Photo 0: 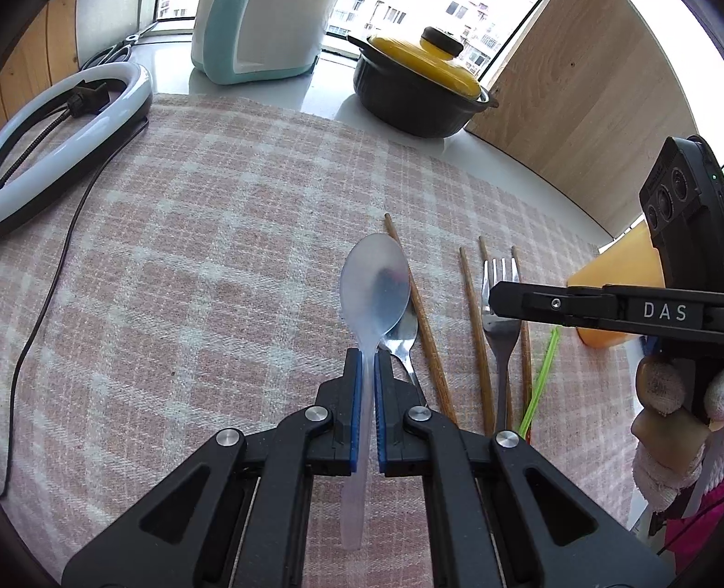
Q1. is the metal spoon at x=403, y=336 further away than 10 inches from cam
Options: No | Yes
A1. No

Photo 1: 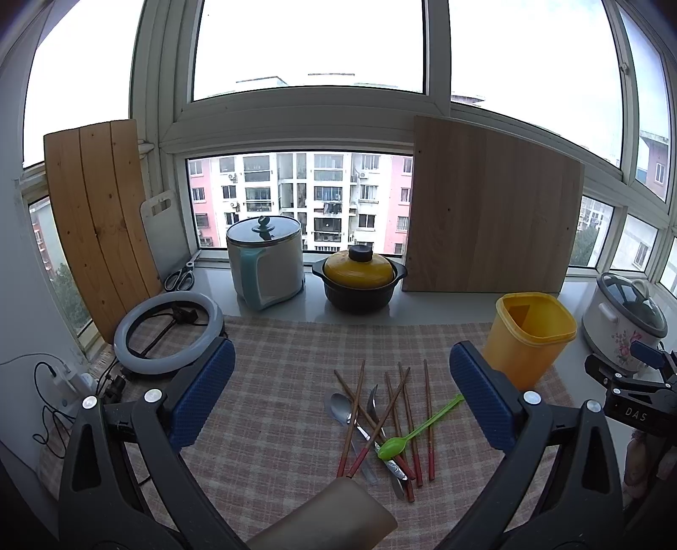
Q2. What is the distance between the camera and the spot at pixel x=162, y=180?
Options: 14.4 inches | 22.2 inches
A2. 22.2 inches

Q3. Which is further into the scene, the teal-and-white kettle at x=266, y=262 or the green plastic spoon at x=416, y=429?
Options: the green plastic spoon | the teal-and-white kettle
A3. the teal-and-white kettle

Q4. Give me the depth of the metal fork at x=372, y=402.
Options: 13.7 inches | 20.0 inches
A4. 13.7 inches

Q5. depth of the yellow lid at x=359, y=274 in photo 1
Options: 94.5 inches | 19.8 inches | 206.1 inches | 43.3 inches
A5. 19.8 inches

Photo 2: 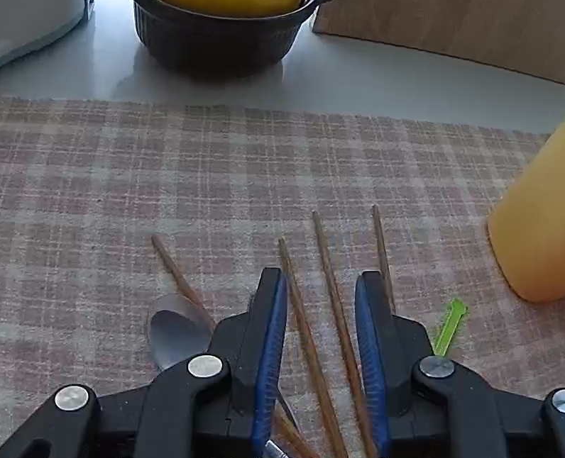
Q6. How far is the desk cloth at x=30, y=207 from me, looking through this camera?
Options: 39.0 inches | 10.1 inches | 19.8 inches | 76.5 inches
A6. 10.1 inches

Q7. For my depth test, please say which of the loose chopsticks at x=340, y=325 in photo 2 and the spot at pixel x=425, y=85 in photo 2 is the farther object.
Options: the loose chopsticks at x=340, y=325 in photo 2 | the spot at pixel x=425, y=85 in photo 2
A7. the spot at pixel x=425, y=85 in photo 2

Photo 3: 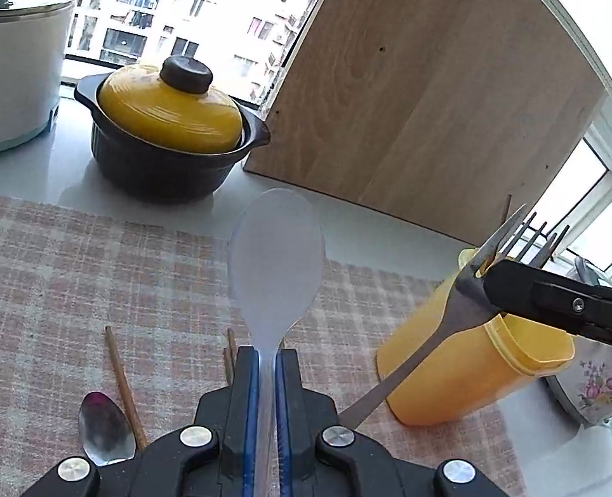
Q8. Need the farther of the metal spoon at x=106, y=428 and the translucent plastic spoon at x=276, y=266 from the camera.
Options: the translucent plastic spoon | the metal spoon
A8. the metal spoon

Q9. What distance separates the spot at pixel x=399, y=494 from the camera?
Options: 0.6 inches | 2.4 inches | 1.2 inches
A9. 2.4 inches

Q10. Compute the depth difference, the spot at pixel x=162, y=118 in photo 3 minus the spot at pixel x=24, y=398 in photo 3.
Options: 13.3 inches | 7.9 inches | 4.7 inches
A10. 4.7 inches

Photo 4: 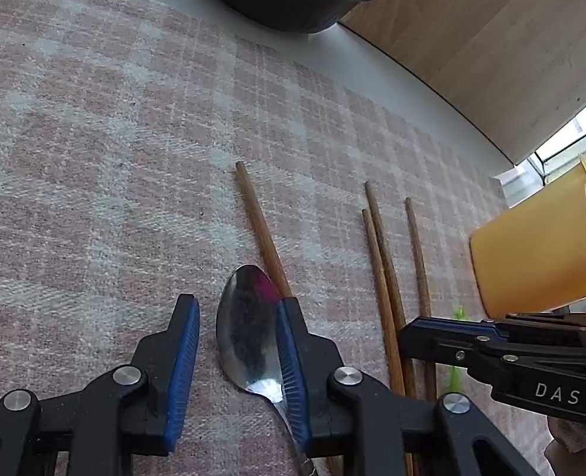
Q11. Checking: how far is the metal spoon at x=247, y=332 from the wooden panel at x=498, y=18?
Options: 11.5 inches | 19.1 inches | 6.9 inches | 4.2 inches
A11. 19.1 inches

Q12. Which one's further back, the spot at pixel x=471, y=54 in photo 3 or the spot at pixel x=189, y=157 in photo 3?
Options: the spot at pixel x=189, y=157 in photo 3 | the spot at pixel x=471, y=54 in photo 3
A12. the spot at pixel x=471, y=54 in photo 3

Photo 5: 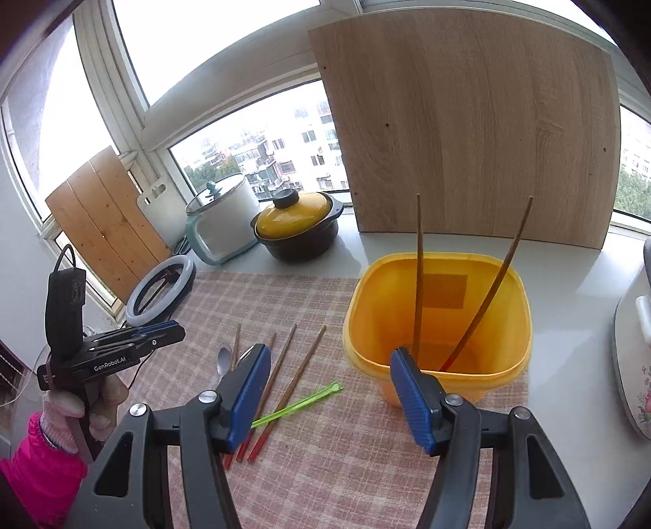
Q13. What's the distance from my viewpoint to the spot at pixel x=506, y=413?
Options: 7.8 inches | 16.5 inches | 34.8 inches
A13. 7.8 inches

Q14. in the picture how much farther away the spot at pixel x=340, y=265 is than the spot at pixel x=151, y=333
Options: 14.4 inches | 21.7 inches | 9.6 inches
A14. 9.6 inches

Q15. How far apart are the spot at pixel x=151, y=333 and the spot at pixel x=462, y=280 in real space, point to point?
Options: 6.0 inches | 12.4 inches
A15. 12.4 inches

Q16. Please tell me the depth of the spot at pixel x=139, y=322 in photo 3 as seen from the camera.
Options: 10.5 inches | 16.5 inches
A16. 10.5 inches

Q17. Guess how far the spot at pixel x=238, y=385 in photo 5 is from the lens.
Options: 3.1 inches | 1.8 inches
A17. 3.1 inches

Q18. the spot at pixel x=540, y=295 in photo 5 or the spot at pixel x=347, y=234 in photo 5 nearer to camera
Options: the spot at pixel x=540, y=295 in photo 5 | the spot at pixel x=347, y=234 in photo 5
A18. the spot at pixel x=540, y=295 in photo 5

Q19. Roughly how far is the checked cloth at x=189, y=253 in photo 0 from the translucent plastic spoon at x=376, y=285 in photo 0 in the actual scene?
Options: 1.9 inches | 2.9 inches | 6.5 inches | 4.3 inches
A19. 4.3 inches

